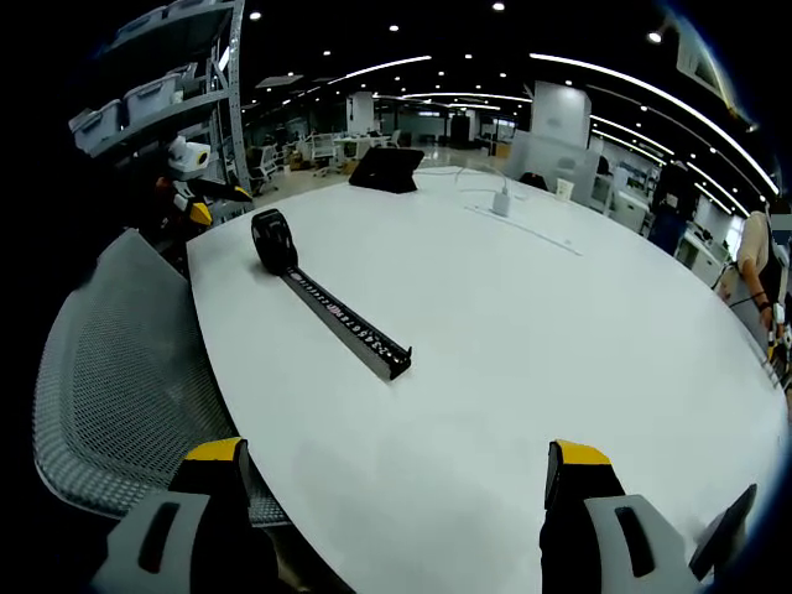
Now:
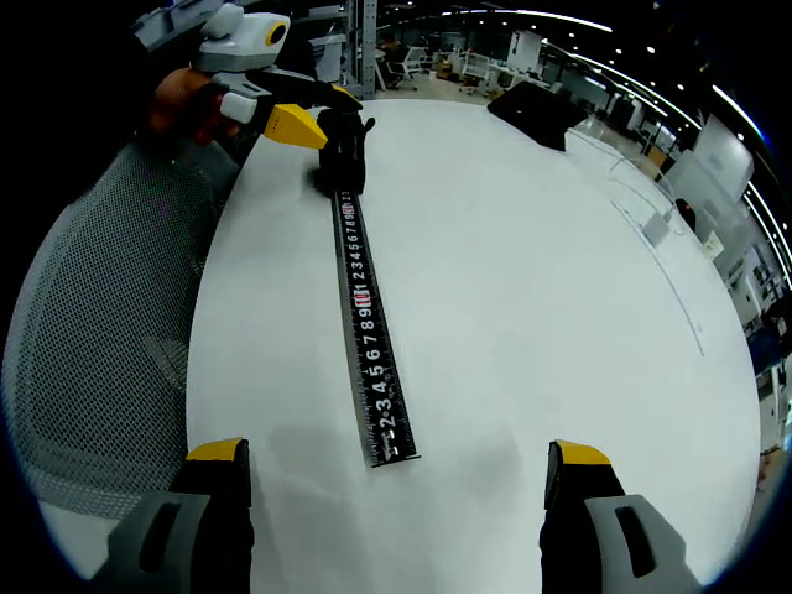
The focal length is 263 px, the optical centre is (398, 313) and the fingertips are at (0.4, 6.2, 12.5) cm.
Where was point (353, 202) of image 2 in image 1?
[298, 272]
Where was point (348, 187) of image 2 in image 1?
[289, 264]
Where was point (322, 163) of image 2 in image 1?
[261, 254]
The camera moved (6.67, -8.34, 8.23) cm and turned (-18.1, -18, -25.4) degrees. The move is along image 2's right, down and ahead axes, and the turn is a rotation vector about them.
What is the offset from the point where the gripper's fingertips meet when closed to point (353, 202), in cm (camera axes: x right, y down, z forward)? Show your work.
Match in image 1: (298, 272)
Lens distortion: small
With the camera's turn undone = (298, 272) rotated by (18.1, 18, 25.4) degrees = (424, 162)
Shift in x = 424 - 353 = 71 px
Pixels from centre = 424 - 398 = 26 px
Depth = (focal length × move right - pixels from centre × move ahead) / shift = (263 × 6.67 - 26 × 8.23) / 71 = (1754.21 - 213.98) / 71 = 1540.23 / 71 = 21.7 cm
Right of the camera ≈ -4.1 cm
Down from the camera ≈ -9.9 cm
Offset = (right, down, depth) - fingertips = (-4.1, -9.9, 21.7) - (0.4, 6.2, 12.5) = (-4.5, -16.1, 9.2) cm
If I closed now, would that point be between the fingertips? no
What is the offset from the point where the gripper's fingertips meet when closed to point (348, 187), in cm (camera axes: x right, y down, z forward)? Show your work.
Match in image 1: (289, 264)
Lens distortion: small
With the camera's turn undone = (289, 264) rotated by (18.1, 18, 25.4) degrees = (419, 149)
Shift in x = 419 - 348 = 71 px
Pixels from centre = 419 - 398 = 21 px
Depth = (focal length × move right - pixels from centre × move ahead) / shift = (263 × 6.67 - 21 × 8.23) / 71 = (1754.21 - 172.83) / 71 = 1581.38 / 71 = 22.3 cm
Right of the camera ≈ -4.7 cm
Down from the camera ≈ -11.8 cm
Offset = (right, down, depth) - fingertips = (-4.7, -11.8, 22.3) - (0.4, 6.2, 12.5) = (-5.1, -18.0, 9.8) cm
If I closed now, would that point be between the fingertips? no
